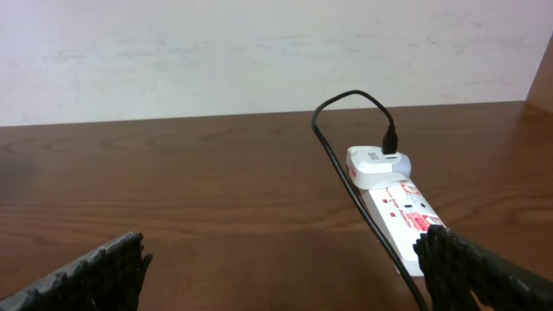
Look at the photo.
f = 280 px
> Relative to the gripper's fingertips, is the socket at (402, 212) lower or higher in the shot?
The socket at (402, 212) is higher in the shot.
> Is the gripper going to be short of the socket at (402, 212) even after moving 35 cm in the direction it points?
nope
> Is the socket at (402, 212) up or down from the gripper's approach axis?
Go down.
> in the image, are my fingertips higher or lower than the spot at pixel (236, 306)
The fingertips are higher in the image.
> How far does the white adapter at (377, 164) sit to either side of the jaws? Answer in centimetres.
I'd say 12.0 cm right.
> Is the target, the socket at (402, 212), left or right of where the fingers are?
right
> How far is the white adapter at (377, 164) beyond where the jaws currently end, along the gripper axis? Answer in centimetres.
Close to 22.4 cm.
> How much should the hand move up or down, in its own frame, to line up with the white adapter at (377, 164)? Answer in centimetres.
It's 7.7 cm down in the gripper's frame.
